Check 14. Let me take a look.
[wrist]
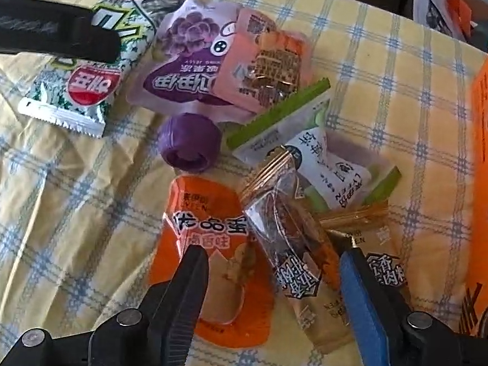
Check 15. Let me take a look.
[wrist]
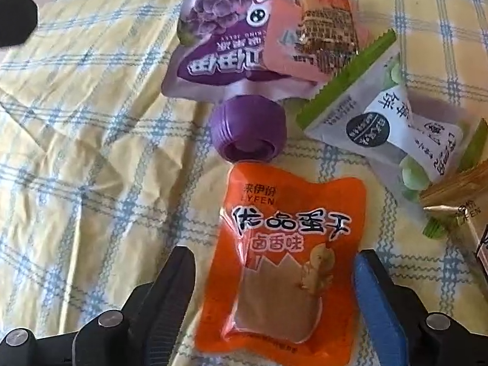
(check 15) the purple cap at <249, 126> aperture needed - 3.1 cm
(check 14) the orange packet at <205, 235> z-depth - 14.9 cm
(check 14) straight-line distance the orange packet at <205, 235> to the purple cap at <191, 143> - 4.4 cm
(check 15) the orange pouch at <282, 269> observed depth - 11.7 cm
